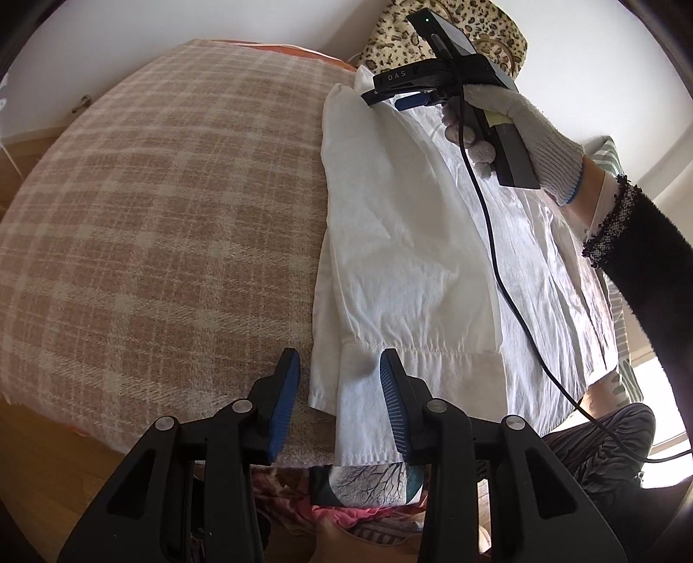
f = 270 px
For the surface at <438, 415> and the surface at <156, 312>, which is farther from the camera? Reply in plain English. Out of the surface at <438, 415> and the surface at <156, 312>, the one further from the camera is the surface at <156, 312>.
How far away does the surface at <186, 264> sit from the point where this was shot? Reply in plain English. The z-distance from the camera to the surface at <186, 264> is 12.2 cm.
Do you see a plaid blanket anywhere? yes
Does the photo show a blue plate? no
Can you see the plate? no
